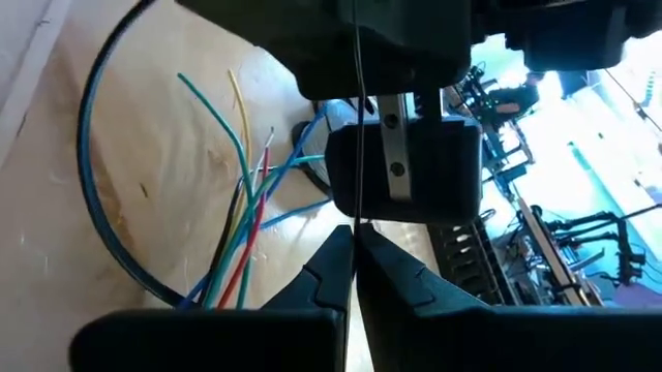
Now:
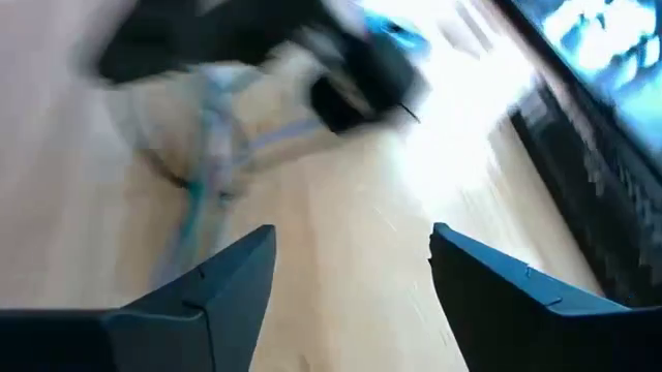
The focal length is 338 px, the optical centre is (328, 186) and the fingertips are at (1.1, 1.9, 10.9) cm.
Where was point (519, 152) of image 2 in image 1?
[429, 251]
